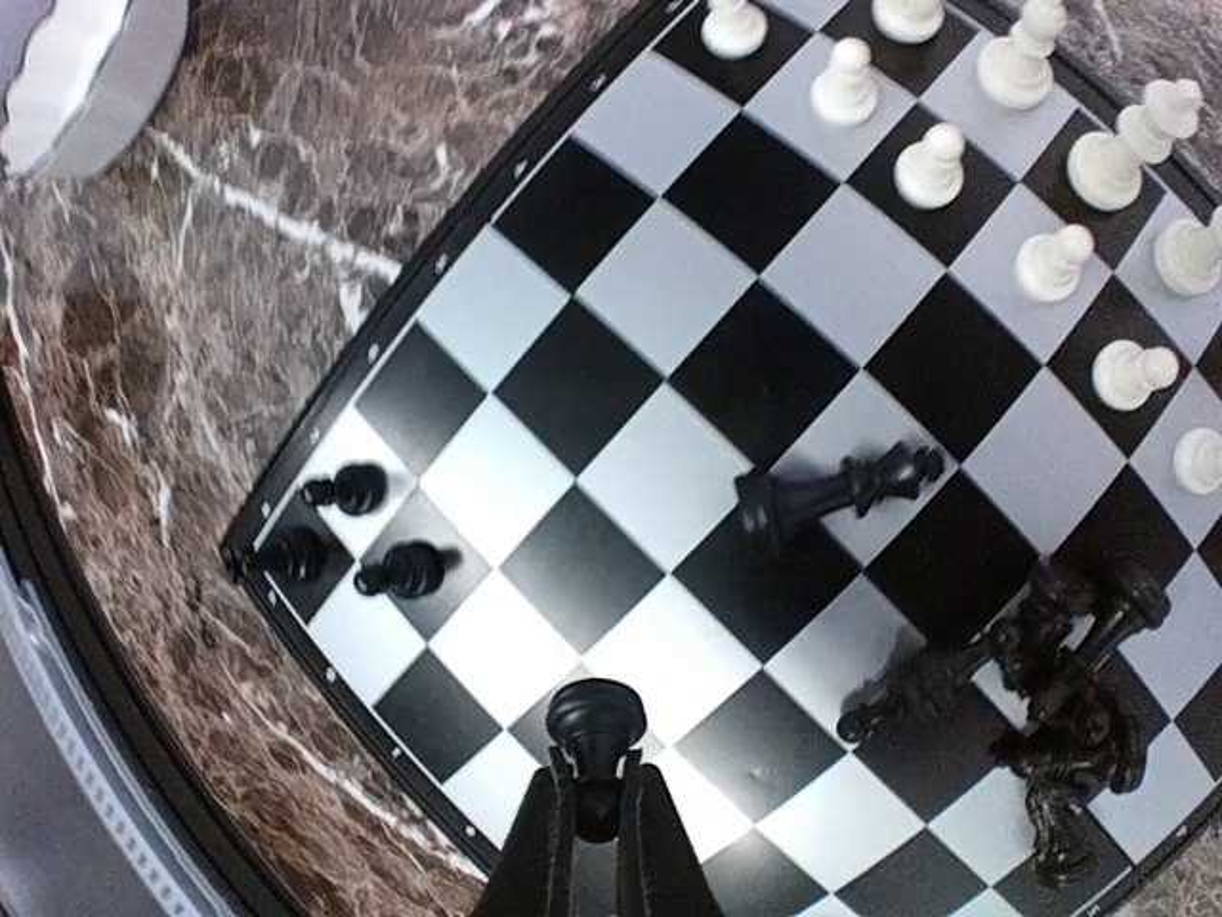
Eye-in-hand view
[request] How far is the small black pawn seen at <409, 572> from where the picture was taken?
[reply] 16.3 centimetres
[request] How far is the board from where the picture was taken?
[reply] 14.9 centimetres
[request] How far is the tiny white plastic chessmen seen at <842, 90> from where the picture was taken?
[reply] 12.7 centimetres
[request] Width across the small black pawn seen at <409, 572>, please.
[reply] 1.4 centimetres
